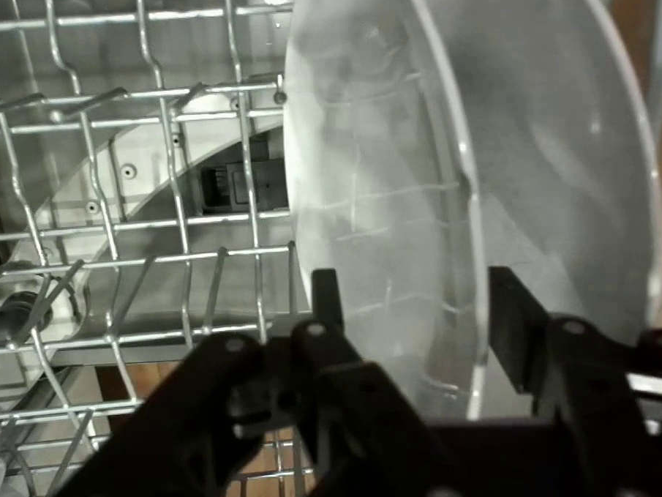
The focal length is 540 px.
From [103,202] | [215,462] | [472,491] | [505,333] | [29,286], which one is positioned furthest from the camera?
[29,286]

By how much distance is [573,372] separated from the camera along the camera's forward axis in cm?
10.3

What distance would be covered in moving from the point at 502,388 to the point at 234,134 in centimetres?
21.4

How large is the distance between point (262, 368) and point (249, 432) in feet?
0.046

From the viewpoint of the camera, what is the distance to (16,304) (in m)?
0.318

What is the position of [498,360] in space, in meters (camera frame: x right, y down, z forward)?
(0.049, 0.033, 0.160)

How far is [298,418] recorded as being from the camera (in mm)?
121

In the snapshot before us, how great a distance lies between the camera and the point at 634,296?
13.5cm

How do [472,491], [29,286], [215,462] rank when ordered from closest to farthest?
[472,491]
[215,462]
[29,286]

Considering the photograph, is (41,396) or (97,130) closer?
(97,130)

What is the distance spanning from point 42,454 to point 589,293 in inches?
14.33

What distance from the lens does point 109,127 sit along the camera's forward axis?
0.290 meters

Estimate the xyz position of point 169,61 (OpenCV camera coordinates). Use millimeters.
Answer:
(-200, -231, 658)

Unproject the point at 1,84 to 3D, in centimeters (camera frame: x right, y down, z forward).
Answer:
(-40.8, -20.3, 65.3)

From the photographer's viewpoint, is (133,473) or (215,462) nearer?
(133,473)

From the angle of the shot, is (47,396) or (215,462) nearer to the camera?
(215,462)

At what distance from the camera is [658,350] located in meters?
0.118

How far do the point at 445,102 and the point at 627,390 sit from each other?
72mm

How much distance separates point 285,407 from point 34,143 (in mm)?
698

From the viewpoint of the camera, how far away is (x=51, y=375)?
30.1 cm

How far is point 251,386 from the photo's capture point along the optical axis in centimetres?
11.3

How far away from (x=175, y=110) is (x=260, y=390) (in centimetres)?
22.3

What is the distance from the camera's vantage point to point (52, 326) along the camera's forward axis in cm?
33.2
